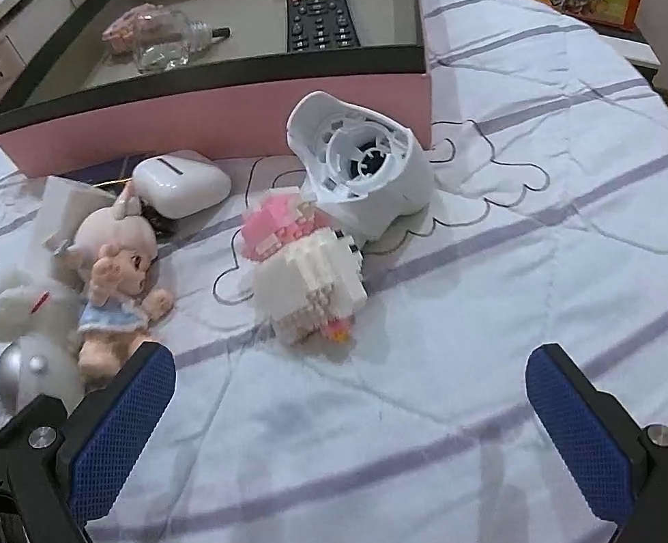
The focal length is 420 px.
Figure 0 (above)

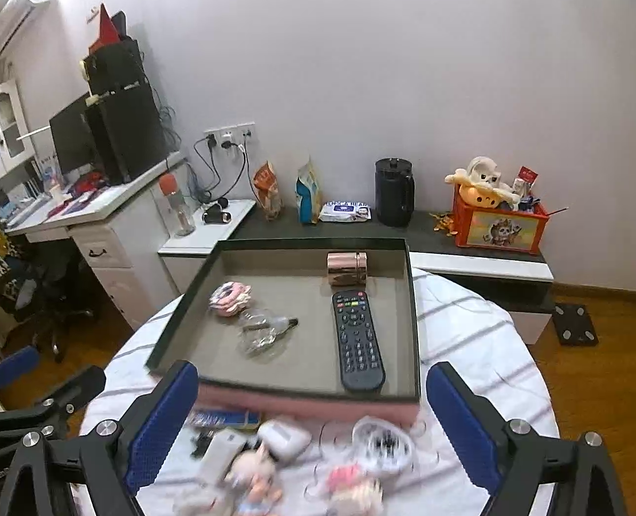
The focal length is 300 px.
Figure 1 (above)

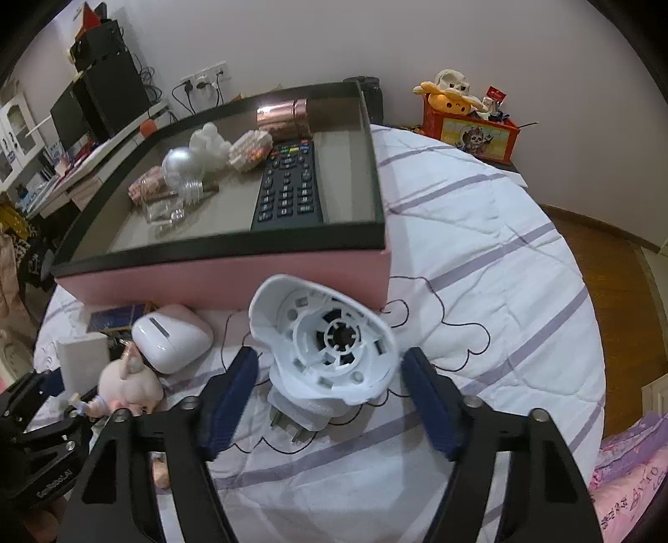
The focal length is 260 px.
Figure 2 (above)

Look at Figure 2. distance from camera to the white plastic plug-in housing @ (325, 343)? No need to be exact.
Roughly 10 centimetres from the viewpoint.
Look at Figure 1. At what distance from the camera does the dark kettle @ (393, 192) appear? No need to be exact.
Estimated at 101 centimetres.
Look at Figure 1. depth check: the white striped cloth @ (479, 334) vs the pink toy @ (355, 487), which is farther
The white striped cloth is further.
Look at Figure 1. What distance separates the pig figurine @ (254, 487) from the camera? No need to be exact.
Close to 19 centimetres.
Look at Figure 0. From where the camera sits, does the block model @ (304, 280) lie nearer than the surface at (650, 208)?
yes
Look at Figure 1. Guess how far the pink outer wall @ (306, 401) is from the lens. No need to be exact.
The camera is 24 centimetres from the pink outer wall @ (306, 401).
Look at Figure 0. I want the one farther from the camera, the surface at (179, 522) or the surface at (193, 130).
My answer is the surface at (193, 130).
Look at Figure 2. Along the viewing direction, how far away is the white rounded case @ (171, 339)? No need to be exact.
I'd estimate 12 centimetres.
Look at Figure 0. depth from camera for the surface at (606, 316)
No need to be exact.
14 centimetres or so.
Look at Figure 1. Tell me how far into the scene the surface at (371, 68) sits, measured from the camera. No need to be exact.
90 centimetres, roughly.
